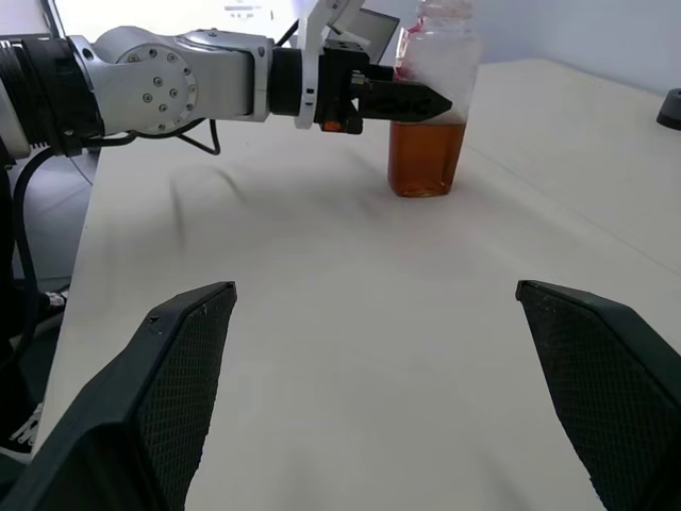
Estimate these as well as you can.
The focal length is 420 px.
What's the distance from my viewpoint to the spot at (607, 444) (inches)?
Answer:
2.8 in
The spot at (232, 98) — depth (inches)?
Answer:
11.8 in
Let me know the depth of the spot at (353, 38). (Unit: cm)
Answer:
31.2 cm
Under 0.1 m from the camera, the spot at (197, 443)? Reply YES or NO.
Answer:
YES
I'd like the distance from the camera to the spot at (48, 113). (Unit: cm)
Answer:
25.3 cm
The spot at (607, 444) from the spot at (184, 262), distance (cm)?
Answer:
29.0 cm
